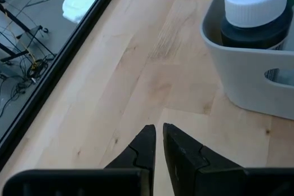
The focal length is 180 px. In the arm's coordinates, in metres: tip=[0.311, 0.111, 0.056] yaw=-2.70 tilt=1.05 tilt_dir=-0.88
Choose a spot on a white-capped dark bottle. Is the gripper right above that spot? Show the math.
White-capped dark bottle: at (256, 18)
Going straight down, the gripper lands at: (182, 160)
Error right in the image ≈ 0.065 m
Error up in the image ≈ 0.035 m
Image right, in the arm's axes = (cos(yaw), sin(yaw)) = (cos(-2.70), sin(-2.70)) = (-0.904, -0.427)
Image up, in the arm's axes = (-sin(yaw), cos(yaw)) = (0.427, -0.904)
Move = error right × image right + error up × image up = 0.065 × (-0.904, -0.427) + 0.035 × (0.427, -0.904) = (-0.044, -0.059) m
Goal = tip + move = (0.311, 0.111) + (-0.044, -0.059) = (0.267, 0.052) m
Distance to move = √((-0.044)² + (-0.059)²) = 0.074 m
Lined up (within 0.02 m)? 0.074 ≥ 0.02, so no
